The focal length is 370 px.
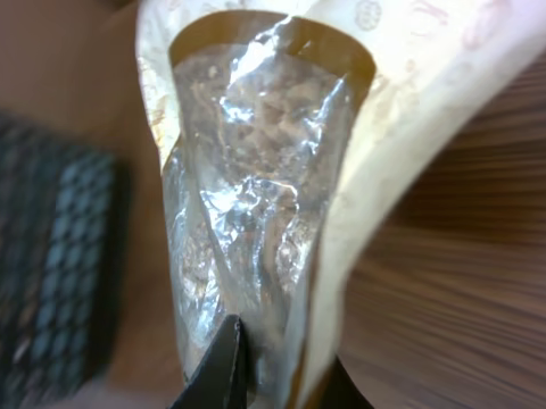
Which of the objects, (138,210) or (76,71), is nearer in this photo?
(138,210)

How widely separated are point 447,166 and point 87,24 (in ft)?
2.968

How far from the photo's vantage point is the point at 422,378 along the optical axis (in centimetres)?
24.0

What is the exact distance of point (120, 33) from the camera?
2.335 feet

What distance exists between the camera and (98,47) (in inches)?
30.72

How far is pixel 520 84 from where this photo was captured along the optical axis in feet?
0.752

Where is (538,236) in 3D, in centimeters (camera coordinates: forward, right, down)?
(21.0, 15.2, 1.9)

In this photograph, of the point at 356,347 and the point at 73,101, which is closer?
the point at 356,347

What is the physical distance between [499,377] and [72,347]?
0.485 metres

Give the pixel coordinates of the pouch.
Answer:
(264,170)

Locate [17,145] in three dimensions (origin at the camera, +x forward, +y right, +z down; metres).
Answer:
(0.439, -0.308, -0.071)

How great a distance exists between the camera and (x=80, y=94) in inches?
31.80

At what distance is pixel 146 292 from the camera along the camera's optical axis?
484 millimetres

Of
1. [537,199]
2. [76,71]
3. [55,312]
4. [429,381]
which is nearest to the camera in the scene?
[537,199]

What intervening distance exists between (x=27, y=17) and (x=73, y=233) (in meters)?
0.579

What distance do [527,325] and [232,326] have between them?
0.655ft

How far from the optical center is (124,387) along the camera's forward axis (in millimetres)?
481

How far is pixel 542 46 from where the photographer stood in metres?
0.225
